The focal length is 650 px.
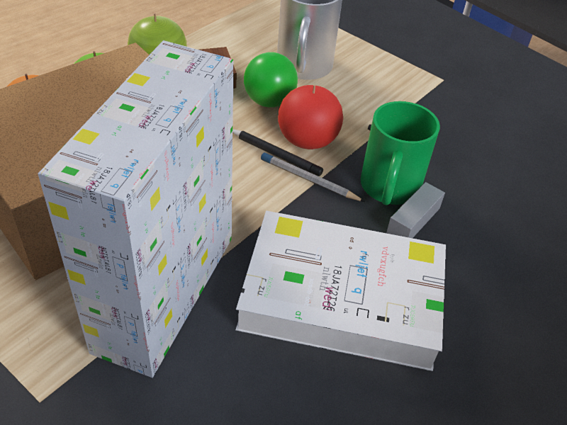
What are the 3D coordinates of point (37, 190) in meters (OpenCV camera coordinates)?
(-0.212, -0.019, 0.564)

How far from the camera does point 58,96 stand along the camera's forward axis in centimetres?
65.5

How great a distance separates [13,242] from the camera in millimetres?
622

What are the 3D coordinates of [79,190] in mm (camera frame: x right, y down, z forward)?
(-128, -13, 409)

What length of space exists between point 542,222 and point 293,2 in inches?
15.32

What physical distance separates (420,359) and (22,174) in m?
0.39

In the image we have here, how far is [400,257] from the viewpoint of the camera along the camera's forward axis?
62.3 cm

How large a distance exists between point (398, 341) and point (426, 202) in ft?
0.61

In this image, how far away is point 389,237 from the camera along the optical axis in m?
0.64

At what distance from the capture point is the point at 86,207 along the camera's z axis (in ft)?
1.37

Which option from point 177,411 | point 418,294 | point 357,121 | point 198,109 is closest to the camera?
point 198,109

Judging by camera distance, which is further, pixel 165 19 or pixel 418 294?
pixel 165 19

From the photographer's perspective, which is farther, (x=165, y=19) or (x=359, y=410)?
(x=165, y=19)

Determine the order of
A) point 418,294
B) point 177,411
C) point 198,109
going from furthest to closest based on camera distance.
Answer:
point 418,294, point 177,411, point 198,109

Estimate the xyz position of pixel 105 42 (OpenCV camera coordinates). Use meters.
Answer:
(-0.694, -0.667, 2.561)

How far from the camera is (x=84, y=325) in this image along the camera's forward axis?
53.3 centimetres

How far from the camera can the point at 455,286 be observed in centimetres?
64.6

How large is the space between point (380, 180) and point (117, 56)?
1.034 feet

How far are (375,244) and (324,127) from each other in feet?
0.54

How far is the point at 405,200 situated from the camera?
2.352 ft

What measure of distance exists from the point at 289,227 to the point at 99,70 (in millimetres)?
263

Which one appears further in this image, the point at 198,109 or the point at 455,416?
the point at 455,416

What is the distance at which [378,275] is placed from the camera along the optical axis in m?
0.61
